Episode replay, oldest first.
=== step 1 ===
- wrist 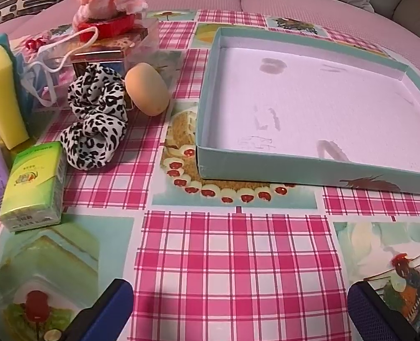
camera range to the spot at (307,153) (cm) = 19.6
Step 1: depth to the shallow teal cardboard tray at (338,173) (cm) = 15.9
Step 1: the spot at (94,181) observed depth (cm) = 17.9
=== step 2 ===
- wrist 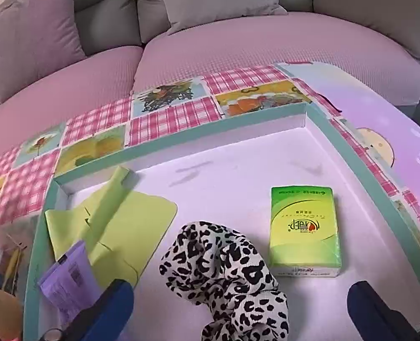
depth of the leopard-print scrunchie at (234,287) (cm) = 12.8
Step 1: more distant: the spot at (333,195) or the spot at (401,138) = spot at (401,138)
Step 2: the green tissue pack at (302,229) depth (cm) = 15.5
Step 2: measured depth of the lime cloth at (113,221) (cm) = 22.4
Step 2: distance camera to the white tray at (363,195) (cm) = 18.0
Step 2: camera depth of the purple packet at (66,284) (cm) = 15.9
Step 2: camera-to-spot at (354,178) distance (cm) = 19.1
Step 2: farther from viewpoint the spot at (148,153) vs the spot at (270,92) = spot at (270,92)
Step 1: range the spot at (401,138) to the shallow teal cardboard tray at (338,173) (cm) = 13.1
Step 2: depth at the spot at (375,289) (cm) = 13.4
